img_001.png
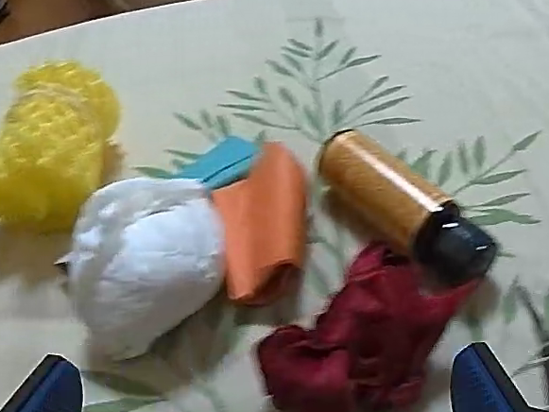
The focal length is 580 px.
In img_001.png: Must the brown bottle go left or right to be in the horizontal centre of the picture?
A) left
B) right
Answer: A
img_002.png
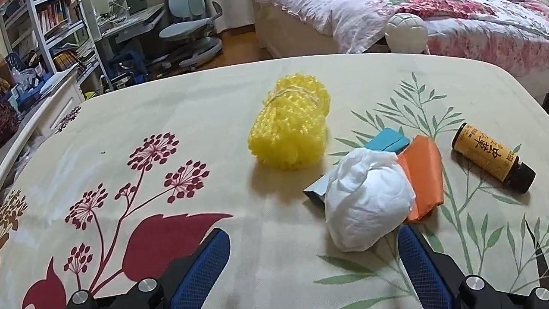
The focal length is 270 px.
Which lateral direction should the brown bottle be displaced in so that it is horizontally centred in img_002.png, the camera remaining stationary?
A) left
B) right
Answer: A
